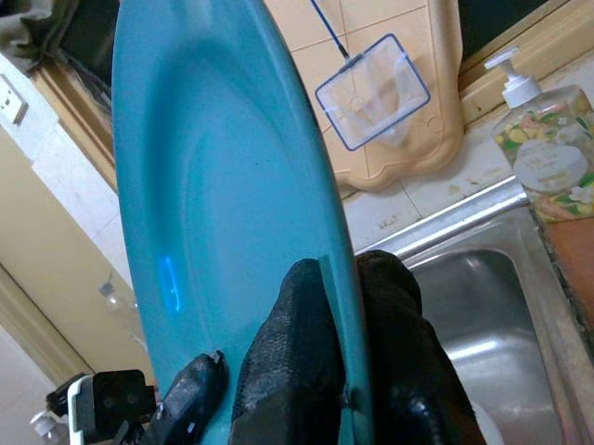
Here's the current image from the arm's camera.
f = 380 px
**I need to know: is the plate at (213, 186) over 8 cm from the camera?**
Yes

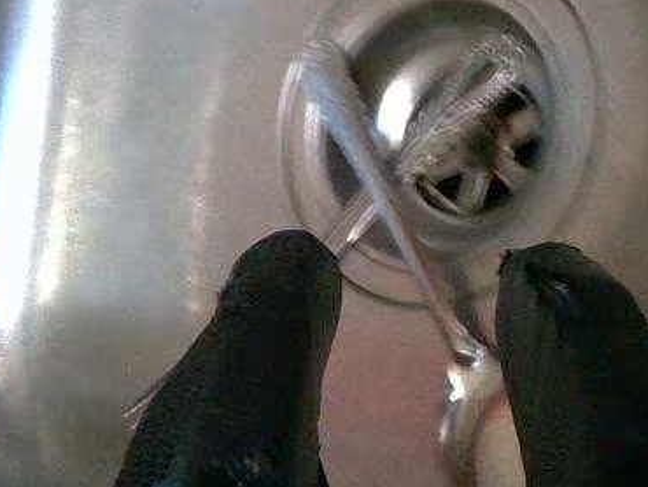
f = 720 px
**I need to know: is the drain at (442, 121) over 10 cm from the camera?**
Yes

